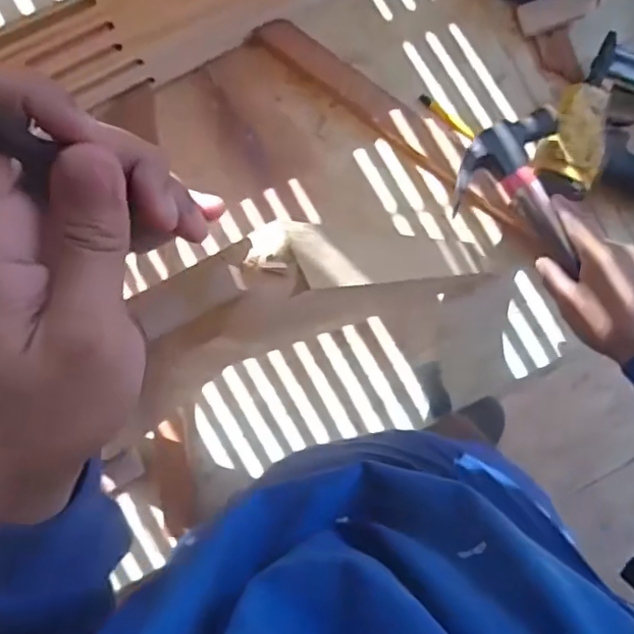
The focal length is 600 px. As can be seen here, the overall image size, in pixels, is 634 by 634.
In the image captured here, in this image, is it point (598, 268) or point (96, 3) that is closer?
point (598, 268)

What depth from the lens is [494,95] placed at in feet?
2.103

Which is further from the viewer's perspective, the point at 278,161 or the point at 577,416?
the point at 577,416

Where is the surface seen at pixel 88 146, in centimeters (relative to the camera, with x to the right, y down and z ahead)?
(-6.9, -5.1, 19.4)

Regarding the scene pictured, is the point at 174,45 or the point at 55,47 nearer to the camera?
the point at 55,47

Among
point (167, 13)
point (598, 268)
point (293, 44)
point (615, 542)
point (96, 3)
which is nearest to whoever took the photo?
point (598, 268)

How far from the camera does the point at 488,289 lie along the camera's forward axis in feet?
2.022

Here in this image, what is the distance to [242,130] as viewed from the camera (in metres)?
0.672

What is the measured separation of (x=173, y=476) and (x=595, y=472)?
107.0 cm

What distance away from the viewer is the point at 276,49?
666 mm

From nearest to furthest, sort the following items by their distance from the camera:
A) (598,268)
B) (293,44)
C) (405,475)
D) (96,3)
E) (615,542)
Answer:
(405,475)
(598,268)
(96,3)
(293,44)
(615,542)

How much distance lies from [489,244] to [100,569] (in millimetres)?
483

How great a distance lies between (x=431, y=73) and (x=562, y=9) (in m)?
0.147

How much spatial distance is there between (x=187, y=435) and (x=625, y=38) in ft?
2.023

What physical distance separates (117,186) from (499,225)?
502 millimetres

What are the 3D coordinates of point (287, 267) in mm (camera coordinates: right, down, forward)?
(-12, -21, 262)

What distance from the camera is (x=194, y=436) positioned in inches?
25.12

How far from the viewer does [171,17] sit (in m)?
0.600

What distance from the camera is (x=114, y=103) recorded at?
66.7 centimetres

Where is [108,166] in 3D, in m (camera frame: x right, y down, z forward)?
(-0.064, -0.046, 0.199)

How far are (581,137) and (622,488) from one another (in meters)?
0.985

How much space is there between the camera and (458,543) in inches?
11.37

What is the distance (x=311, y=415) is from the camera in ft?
2.085
